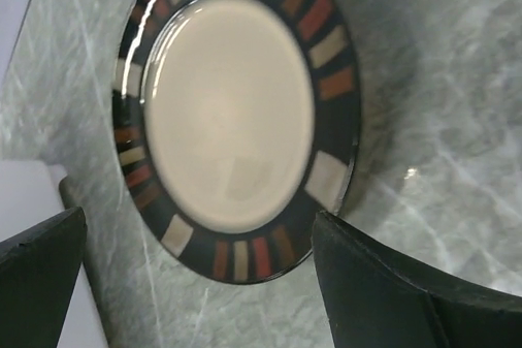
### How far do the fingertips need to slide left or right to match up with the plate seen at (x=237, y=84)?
Right: 2.2cm.

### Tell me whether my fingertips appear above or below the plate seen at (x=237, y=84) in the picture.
Below.

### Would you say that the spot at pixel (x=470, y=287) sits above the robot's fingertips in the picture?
No.

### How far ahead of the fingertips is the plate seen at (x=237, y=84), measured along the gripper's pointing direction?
13.0cm.

